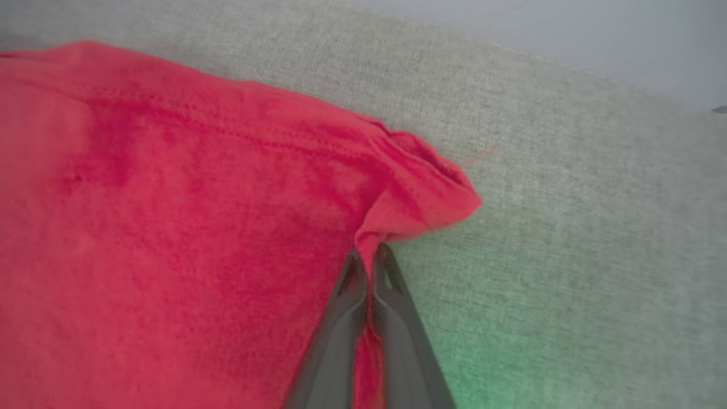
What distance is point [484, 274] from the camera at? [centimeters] 11.7 cm
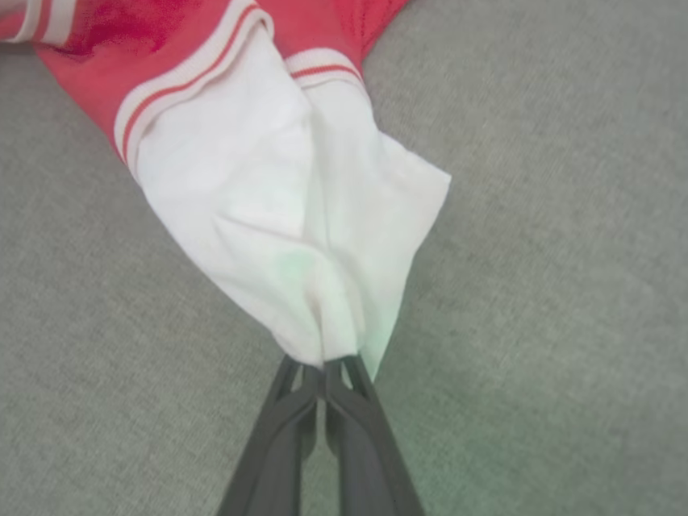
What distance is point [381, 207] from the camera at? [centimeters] 12.9 cm
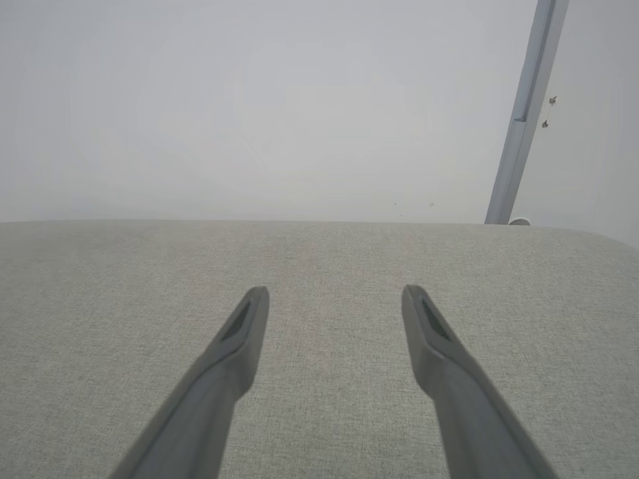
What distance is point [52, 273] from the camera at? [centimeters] 38.0 cm
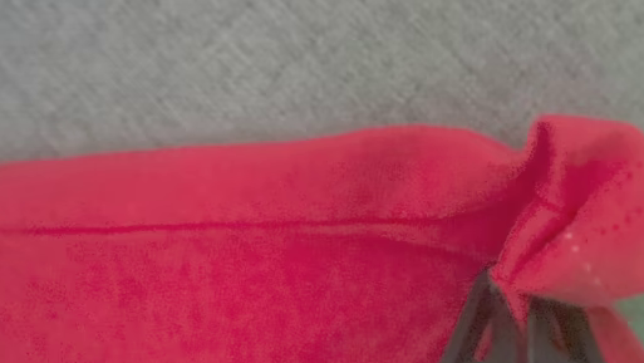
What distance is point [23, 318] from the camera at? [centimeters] 11.7 cm
